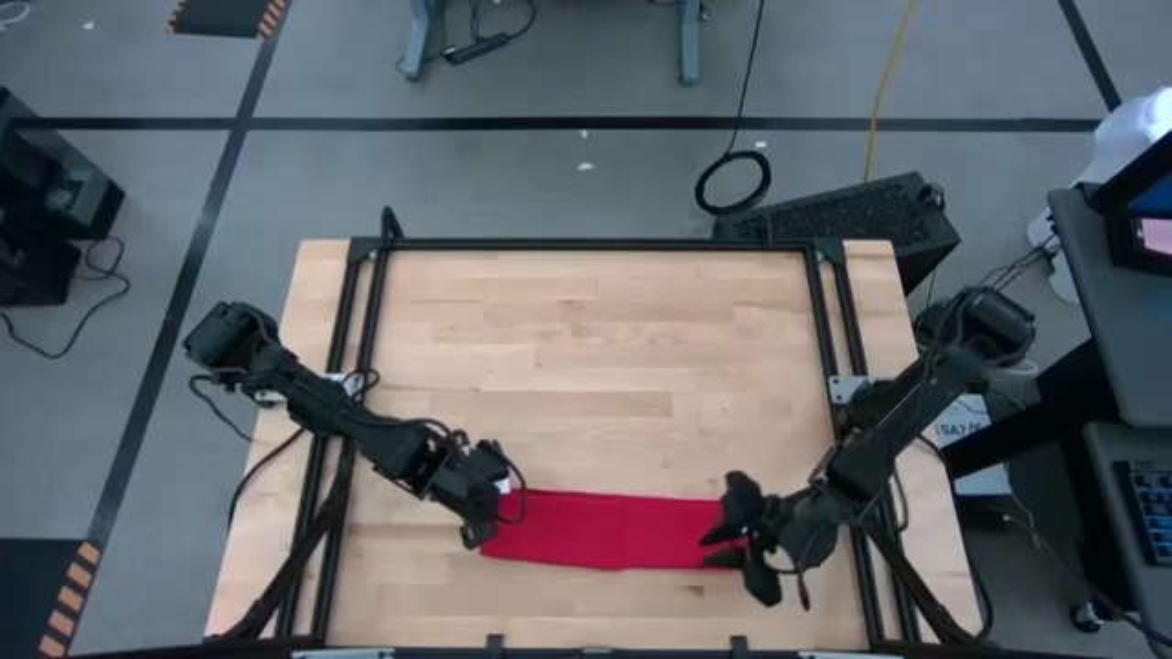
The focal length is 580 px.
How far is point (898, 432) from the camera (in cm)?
70.3
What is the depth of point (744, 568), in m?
0.748
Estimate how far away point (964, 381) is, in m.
0.665
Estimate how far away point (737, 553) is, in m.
0.780
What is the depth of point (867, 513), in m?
0.711
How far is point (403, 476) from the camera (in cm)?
72.1
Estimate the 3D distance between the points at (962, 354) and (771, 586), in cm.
36.2
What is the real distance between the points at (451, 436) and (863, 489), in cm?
58.8
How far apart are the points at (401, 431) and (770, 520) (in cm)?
48.8
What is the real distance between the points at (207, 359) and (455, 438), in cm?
35.9
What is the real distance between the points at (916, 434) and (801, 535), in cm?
18.3
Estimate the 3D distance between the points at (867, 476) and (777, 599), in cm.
19.3
